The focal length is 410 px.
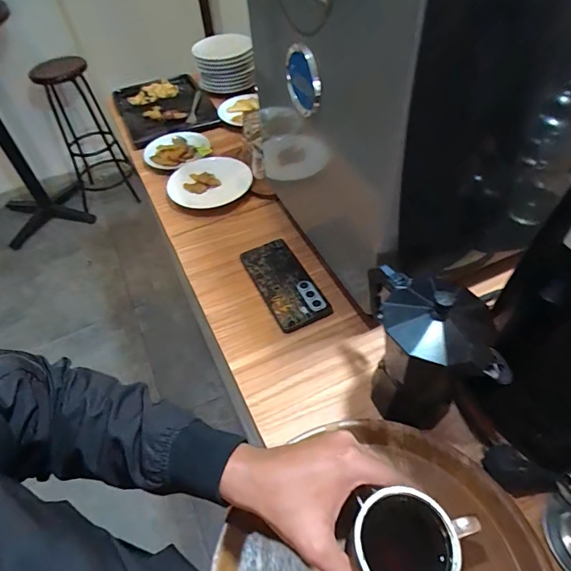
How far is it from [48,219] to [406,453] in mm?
2473

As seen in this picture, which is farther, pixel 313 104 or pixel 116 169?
pixel 116 169

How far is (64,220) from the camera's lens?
2.340 meters

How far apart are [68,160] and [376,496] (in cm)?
240.5

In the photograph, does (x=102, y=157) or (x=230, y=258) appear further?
(x=102, y=157)

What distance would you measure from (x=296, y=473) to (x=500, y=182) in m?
0.602

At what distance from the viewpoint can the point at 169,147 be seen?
0.836 meters

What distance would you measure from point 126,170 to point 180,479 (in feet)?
7.501

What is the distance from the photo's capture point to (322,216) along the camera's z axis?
80.3cm

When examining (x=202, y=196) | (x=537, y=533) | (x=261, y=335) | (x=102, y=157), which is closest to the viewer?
(x=537, y=533)

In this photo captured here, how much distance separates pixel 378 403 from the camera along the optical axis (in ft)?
1.509

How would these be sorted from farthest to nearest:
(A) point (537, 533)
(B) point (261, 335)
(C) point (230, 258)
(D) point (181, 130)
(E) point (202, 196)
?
(D) point (181, 130), (E) point (202, 196), (C) point (230, 258), (B) point (261, 335), (A) point (537, 533)

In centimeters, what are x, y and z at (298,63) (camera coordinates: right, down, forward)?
(1.4, -23.4, 43.0)

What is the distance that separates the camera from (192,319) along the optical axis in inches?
72.05

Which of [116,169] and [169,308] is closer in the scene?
[169,308]

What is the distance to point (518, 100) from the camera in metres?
0.607

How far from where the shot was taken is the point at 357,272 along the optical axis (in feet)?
1.957

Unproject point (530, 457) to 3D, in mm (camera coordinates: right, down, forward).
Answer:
(248, 174, 413)

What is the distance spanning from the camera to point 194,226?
0.706 meters

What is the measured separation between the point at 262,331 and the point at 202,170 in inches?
15.28

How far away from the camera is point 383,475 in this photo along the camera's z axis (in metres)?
0.326

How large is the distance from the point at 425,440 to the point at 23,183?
8.321ft

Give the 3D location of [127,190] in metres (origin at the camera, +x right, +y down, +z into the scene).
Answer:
(-0.924, -0.559, 2.387)
